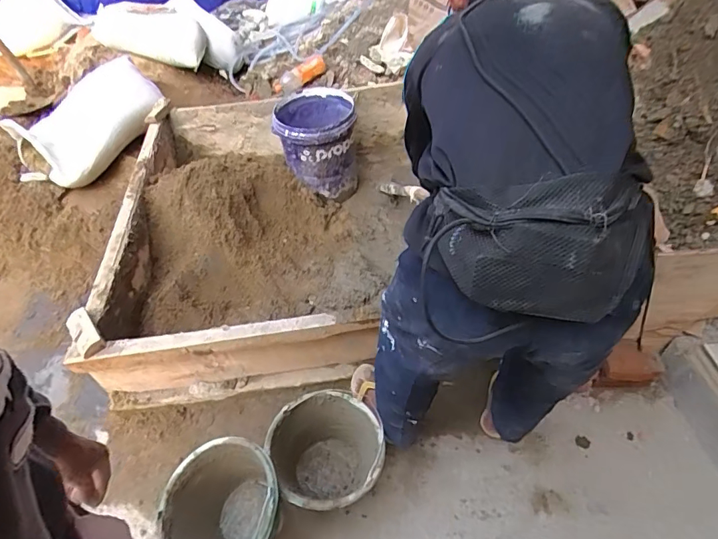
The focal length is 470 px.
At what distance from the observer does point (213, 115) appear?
6.222 ft

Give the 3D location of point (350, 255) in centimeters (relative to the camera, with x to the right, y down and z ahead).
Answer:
(-3.0, -5.2, 169.1)

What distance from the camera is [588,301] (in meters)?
0.452

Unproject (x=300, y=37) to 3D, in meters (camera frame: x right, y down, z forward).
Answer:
(-0.310, -1.220, 2.458)

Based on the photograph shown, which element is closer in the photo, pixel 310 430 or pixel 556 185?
pixel 556 185

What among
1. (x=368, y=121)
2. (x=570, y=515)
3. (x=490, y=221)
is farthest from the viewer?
(x=368, y=121)

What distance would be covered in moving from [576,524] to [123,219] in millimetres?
1496

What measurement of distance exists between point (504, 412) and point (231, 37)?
2306 mm

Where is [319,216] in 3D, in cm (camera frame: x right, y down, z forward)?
(-15.2, -20.3, 179.4)

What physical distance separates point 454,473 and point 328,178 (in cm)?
114.7

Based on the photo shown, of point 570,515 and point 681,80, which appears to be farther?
point 681,80

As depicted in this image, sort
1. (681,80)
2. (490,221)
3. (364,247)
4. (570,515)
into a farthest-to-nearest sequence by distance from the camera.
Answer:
(364,247), (681,80), (570,515), (490,221)

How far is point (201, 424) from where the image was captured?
129.8 centimetres

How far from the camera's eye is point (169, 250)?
1561mm

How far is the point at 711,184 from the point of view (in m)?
1.270

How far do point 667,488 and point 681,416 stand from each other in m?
0.222

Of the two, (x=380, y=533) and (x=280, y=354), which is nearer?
(x=380, y=533)

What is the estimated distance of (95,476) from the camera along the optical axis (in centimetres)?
60.9

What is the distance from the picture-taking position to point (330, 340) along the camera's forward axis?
4.347 ft

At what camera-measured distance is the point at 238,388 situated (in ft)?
4.304

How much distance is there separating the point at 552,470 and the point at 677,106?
3.424ft

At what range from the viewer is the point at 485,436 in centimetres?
122.3

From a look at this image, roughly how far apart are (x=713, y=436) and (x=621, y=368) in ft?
0.794
